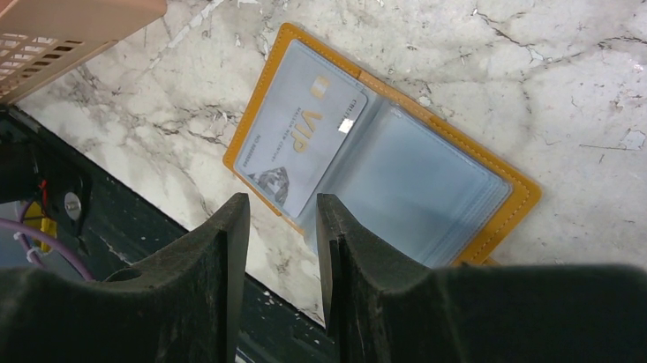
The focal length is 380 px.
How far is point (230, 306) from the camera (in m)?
0.108
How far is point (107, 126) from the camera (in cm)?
34.0
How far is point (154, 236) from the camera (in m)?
0.324
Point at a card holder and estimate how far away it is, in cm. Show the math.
Location: (335, 136)
Edges: (250, 100), (487, 257)
Apparent span = √((487 − 250)² + (257 − 100)²) = 284 px
Actual span ≈ 15.6 cm
Distance from the camera = focal length × actual span ÷ apparent span = 380 × 15.6 ÷ 284 = 20.9 cm
